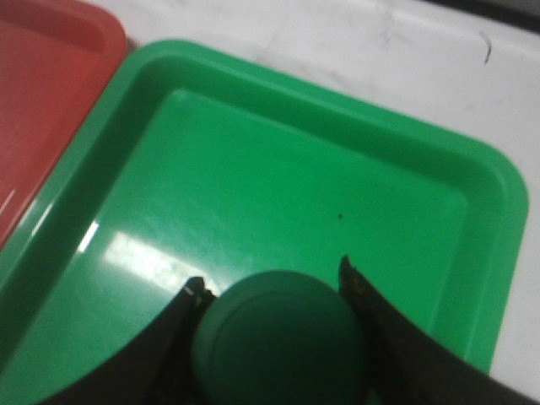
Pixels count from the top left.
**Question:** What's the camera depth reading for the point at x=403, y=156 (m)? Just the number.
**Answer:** 0.263

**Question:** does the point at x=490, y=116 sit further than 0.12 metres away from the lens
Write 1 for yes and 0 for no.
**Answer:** 1

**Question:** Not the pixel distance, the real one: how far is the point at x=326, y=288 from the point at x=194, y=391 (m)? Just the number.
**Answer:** 0.035

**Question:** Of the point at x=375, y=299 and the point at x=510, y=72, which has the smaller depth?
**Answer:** point at x=375, y=299

